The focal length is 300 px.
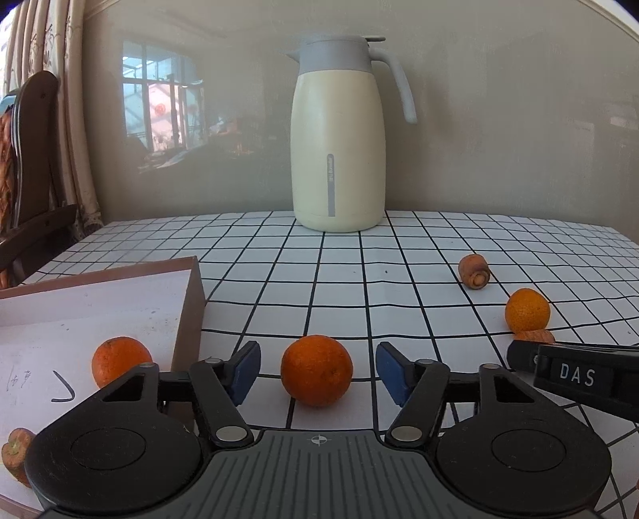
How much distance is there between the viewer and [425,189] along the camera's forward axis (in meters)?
0.485

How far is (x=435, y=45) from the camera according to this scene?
365 millimetres

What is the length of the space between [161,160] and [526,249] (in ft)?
2.119

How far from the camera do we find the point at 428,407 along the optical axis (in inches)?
2.74

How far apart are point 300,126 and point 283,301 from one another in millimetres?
231

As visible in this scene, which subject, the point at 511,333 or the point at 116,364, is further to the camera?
the point at 511,333

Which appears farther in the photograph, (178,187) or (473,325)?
(178,187)

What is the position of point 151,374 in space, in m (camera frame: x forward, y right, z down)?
(0.083, -0.054, 0.032)

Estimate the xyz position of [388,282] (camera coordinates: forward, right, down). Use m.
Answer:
(0.278, 0.065, 0.006)

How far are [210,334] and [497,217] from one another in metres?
0.478

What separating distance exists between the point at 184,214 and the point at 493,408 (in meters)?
0.601

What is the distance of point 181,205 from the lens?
0.541 m

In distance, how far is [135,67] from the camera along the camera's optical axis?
408 millimetres

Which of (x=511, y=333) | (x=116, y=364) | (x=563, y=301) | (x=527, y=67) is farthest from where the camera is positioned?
(x=527, y=67)

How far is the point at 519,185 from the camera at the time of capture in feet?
1.492

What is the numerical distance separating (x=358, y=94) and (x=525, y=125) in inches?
13.65

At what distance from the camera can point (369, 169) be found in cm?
36.3

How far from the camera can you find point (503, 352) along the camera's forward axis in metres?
0.182

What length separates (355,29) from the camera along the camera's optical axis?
1.209 feet

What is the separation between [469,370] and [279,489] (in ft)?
0.553

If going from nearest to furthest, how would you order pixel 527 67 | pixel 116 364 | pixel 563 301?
1. pixel 116 364
2. pixel 563 301
3. pixel 527 67

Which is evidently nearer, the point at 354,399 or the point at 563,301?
the point at 354,399

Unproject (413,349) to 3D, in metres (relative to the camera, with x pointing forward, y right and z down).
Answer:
(0.197, 0.065, 0.052)
